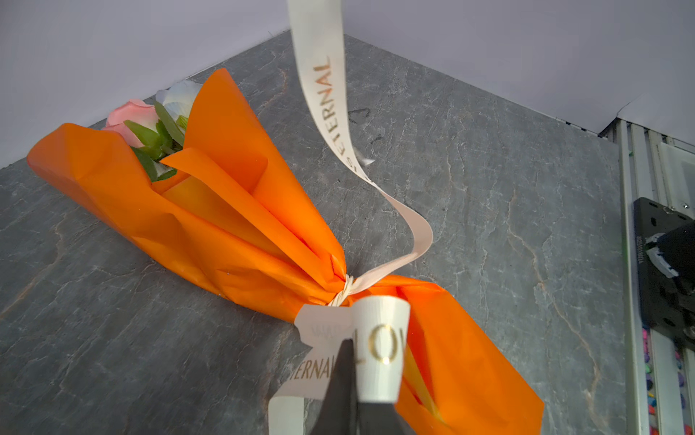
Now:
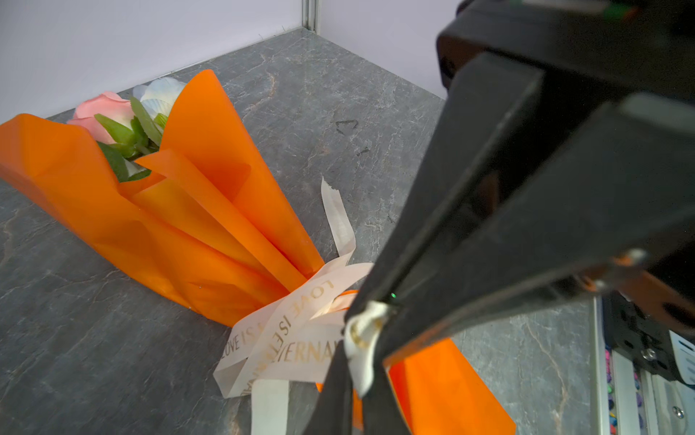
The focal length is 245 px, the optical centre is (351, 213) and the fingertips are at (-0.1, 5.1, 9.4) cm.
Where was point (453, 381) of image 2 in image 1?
[476, 359]
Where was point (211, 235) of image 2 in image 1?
[235, 225]
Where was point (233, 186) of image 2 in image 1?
[252, 180]
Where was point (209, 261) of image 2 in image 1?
[235, 248]
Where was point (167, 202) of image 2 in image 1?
[194, 197]
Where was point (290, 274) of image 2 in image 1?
[310, 260]
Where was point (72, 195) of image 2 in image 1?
[112, 194]
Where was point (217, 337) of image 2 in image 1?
[245, 322]
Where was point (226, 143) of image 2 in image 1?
[243, 139]
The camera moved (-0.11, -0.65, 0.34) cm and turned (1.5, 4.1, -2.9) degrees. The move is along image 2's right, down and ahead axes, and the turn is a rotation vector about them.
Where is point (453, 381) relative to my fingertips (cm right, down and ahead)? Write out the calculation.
Same point in image 1: (476, 359)
Lens distortion: small
Without the rotation = (476, 359) rotated by (-1.5, -4.1, 2.9) degrees = (449, 369)
Parallax in y = 369 - 381 = -12 px
Pixels from centre = 369 - 213 = 156 px
Depth = (focal length · move down - pixels from centre · move ahead) / parallax = (245 · (-0.65) - 156 · 0.34) / (-12) = (-159.25 - 53.04) / (-12) = -212.29 / (-12) = 17.7 cm
Right of the camera ≈ 7.4 cm
Down from the camera ≈ 11.4 cm
Offset = (right, down, depth) - fingertips = (7.4, 11.4, 17.7) - (-0.1, 5.1, 9.4) = (7.5, 6.3, 8.3) cm
Between the fingers? no
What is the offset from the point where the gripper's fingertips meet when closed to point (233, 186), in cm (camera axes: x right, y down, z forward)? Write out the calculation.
Same point in image 1: (252, 180)
Lens distortion: small
Without the rotation = (252, 180) rotated by (-1.5, -4.1, 2.9) degrees = (233, 180)
Parallax in y = 180 - 186 = -6 px, too small to triangulate
Estimated depth ≈ 22.1 cm
Right of the camera = (x - centre x) · depth / focal length = (233 - 351) · 22.1 / 245 = -10.6 cm
Down from the camera = (y - centre y) · depth / focal length = (186 - 213) · 22.1 / 245 = -2.4 cm
Offset = (right, down, depth) - fingertips = (-10.6, -2.4, 22.1) - (-0.1, 5.1, 9.4) = (-10.5, -7.5, 12.7) cm
Between the fingers? no
